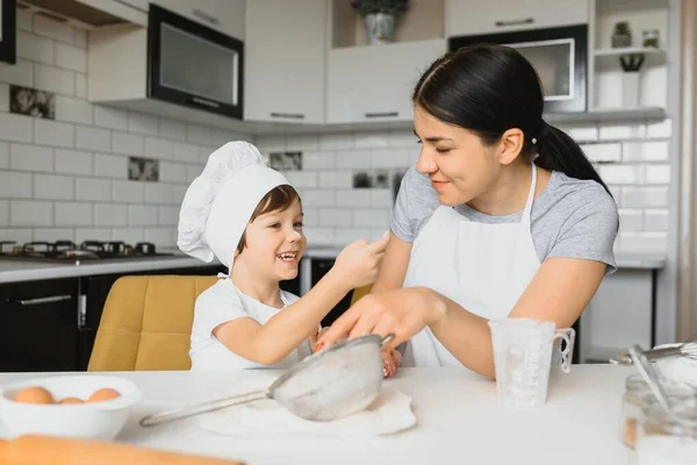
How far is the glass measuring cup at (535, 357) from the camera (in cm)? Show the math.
Edge pixels: (530, 319), (530, 407)
Actual span: about 12.4 cm
Span in the image = 407 - 319 = 88 px
Focal length: about 710 px
Depth = focal length * actual span / span in the image = 710 * 12.4 / 88 = 100.0 cm
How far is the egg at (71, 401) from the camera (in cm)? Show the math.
Edge pixels: (58, 402), (85, 402)
Actual span: about 2.9 cm
Span in the image = 85 - 58 = 27 px
Depth = focal length * actual span / span in the image = 710 * 2.9 / 27 = 76.3 cm
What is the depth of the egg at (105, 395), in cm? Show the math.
Edge pixels: (86, 400), (120, 395)
Actual span: about 3.8 cm
Span in the image = sqrt((120 - 86)^2 + (400 - 395)^2) = 34 px
Depth = focal length * actual span / span in the image = 710 * 3.8 / 34 = 79.4 cm
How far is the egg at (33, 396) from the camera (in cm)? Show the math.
Edge pixels: (13, 397), (54, 398)
Actual span: about 4.3 cm
Span in the image = sqrt((54 - 13)^2 + (398 - 397)^2) = 41 px
Depth = focal length * actual span / span in the image = 710 * 4.3 / 41 = 74.5 cm
